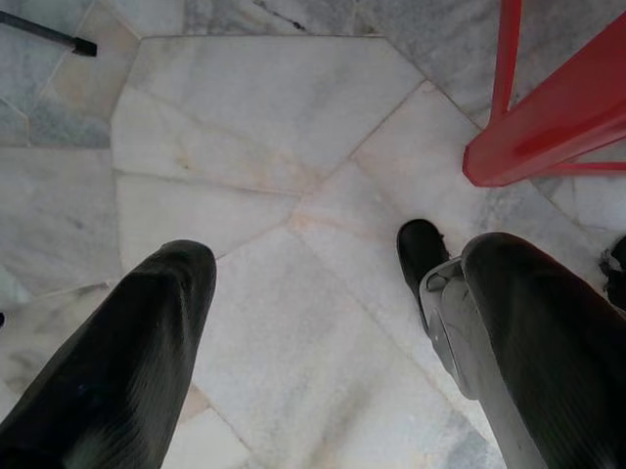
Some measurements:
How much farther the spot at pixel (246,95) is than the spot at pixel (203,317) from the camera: 22.2 inches.
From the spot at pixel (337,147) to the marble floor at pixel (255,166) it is 5.5 inches.
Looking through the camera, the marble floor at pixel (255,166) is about 26.1 inches away.
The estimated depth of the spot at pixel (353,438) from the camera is 25.9 inches.
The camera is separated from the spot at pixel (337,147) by 25.2 inches.
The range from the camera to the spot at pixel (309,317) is 26.0 inches.
